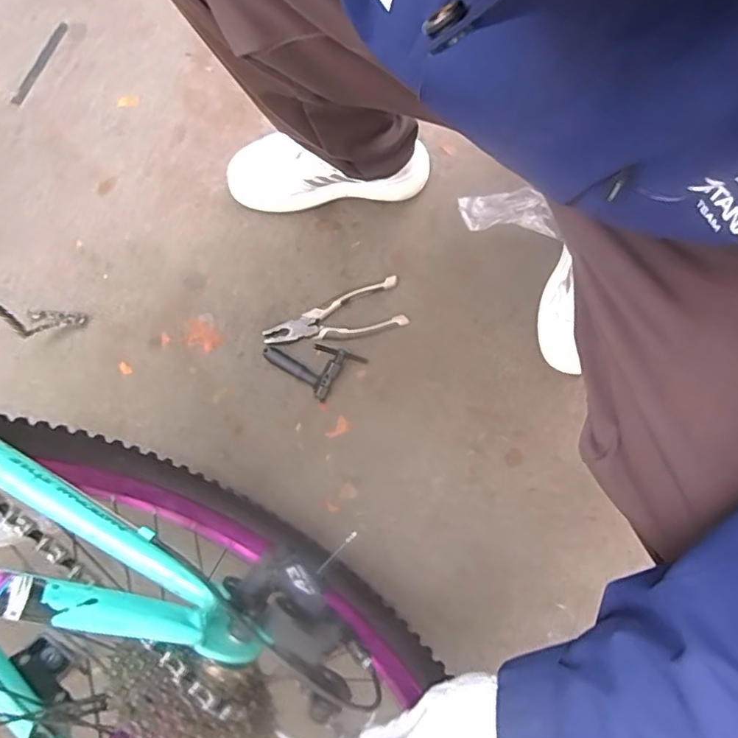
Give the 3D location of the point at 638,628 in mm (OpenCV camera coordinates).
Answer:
(152, 144, 320)

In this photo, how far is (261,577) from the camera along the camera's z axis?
1.506ft

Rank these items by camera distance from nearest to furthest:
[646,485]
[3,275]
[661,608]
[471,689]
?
[661,608]
[471,689]
[646,485]
[3,275]

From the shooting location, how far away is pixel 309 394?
0.78m

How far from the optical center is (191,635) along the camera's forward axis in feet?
1.19

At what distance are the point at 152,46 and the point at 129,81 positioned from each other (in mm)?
70

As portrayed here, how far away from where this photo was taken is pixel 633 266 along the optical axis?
413 mm

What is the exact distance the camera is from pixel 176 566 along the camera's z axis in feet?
1.37

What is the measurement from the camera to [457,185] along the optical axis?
81.2 cm

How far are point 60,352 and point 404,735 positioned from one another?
651 mm

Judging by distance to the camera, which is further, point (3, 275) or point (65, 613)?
point (3, 275)

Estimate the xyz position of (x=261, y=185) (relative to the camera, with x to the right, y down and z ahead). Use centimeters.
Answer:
(-14.5, -25.2, 76.2)

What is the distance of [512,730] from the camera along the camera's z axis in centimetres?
33.5

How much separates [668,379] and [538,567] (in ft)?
1.32

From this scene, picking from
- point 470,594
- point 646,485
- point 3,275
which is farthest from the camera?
point 3,275

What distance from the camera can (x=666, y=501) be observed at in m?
0.40

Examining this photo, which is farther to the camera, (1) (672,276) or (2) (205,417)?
(2) (205,417)

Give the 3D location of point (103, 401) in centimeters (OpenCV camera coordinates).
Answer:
(-35.0, 3.9, 78.0)

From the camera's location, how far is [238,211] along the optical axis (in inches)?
32.15

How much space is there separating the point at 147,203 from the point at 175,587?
1.978 feet

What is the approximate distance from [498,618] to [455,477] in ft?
0.57

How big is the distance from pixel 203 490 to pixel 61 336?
12.46 inches

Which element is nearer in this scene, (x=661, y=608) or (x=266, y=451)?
(x=661, y=608)
